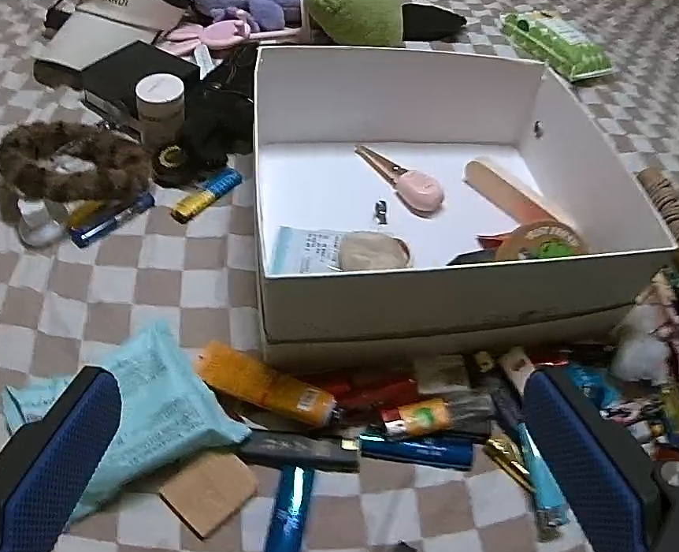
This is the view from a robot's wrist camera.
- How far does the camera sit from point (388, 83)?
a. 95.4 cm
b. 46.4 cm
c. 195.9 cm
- b.
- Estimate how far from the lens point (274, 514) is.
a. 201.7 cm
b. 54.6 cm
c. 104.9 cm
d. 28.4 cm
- d.
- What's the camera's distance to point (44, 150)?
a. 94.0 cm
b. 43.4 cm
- b.
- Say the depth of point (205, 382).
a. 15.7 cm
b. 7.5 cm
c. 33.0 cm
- c.
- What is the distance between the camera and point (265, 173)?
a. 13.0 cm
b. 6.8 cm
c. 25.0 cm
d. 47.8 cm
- d.
